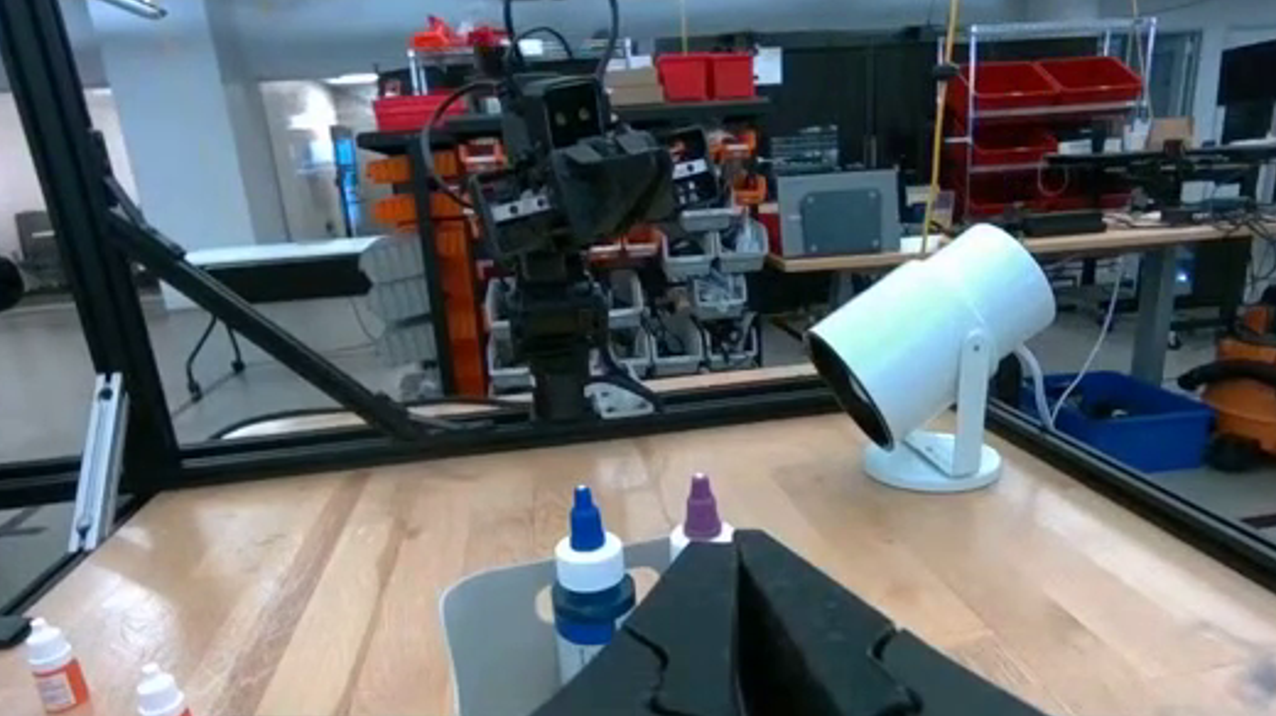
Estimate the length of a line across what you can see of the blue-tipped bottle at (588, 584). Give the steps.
True size: about 3.1 cm
Endpoints: (553, 584), (631, 584)
Size in the image = 631 - 553 = 78 px
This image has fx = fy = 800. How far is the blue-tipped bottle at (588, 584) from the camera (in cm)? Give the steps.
Distance = focal length * true size / size in the image = 800 * 3.1 / 78 = 31.8 cm
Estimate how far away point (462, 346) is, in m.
2.578
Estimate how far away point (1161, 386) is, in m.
2.866
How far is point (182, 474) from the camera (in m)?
0.694
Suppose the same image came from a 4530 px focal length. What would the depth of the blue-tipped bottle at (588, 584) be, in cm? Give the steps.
Distance = focal length * true size / size in the image = 4530 * 3.1 / 78 = 180.0 cm
